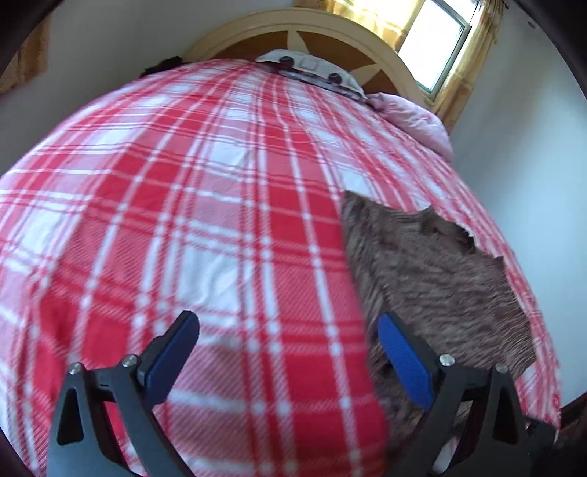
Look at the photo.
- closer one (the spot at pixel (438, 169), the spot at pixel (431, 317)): The spot at pixel (431, 317).
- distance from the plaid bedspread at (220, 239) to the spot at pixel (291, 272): 2.3in.
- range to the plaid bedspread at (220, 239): 6.6in.
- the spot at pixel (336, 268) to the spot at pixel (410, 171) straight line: 17.3in.
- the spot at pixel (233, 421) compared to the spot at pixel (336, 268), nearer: The spot at pixel (233, 421).
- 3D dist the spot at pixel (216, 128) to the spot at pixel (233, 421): 13.1in.
